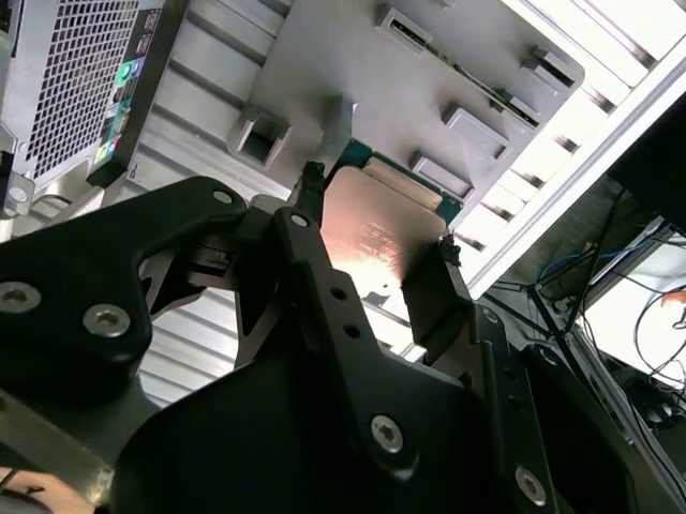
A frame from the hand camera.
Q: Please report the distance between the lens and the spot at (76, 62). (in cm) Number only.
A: 22.8
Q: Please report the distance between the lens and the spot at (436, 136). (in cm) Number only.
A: 35.3
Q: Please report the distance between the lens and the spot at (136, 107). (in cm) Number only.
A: 33.4
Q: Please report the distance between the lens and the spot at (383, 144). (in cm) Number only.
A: 35.8
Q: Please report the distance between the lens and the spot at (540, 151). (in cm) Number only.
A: 36.6
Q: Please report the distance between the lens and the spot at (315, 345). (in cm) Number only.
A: 7.6
